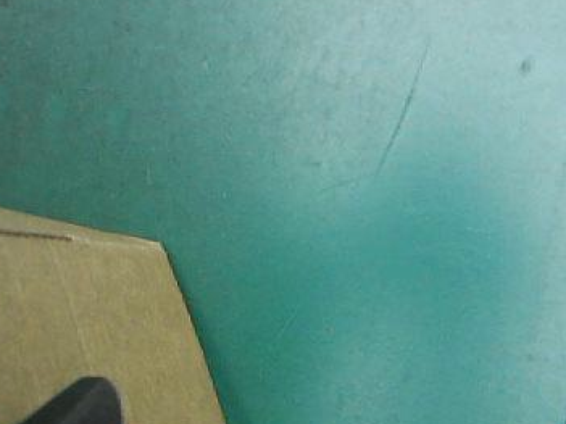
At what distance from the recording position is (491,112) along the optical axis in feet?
0.815

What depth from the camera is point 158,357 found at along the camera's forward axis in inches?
9.31

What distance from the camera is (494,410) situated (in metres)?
0.255

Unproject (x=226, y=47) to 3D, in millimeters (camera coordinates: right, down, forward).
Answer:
(-18, -54, 263)

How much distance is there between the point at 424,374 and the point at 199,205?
94mm

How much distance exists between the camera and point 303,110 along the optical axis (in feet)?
0.853

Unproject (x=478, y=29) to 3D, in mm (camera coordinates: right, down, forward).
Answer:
(61, -57, 248)

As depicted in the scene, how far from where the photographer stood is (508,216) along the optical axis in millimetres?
249

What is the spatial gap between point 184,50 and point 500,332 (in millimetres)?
138

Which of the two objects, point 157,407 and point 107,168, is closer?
point 157,407

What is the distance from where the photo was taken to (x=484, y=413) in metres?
0.255

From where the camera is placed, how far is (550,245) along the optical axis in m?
0.247

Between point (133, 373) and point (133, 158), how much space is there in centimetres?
8.3

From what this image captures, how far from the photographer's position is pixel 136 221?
27.4 cm

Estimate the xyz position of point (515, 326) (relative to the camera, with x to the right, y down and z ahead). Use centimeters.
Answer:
(7.5, 3.7, 25.1)

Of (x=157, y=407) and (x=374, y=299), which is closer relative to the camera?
(x=157, y=407)

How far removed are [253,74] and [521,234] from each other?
0.330 ft

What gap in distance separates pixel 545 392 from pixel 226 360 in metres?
0.106

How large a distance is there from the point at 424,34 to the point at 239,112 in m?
0.065

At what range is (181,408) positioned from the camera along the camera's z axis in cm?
24.0
